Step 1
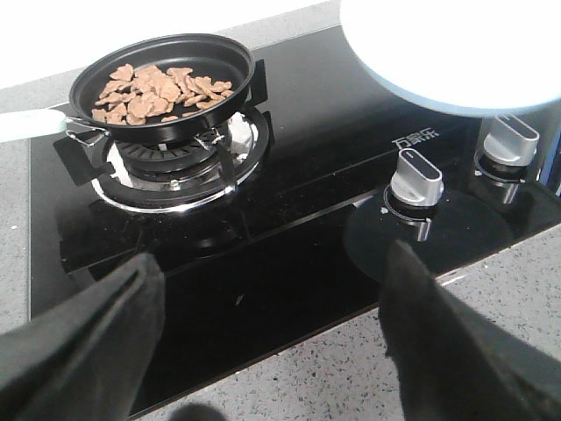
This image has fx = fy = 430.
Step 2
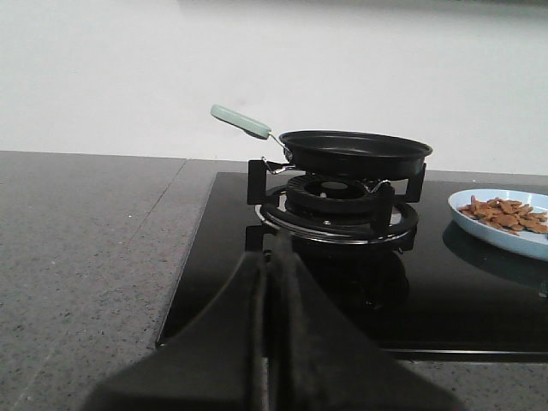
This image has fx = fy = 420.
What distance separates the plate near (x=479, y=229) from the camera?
418 mm.
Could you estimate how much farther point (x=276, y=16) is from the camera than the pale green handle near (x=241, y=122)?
248 mm.
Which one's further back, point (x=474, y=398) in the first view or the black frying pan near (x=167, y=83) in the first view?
The black frying pan near (x=167, y=83) in the first view.
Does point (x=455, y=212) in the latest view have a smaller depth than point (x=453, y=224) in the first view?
No.
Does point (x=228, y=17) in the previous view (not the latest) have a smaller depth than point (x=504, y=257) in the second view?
No.
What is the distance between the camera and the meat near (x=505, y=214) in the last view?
481 mm.
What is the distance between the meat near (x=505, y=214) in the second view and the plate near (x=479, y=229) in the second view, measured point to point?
87 mm.
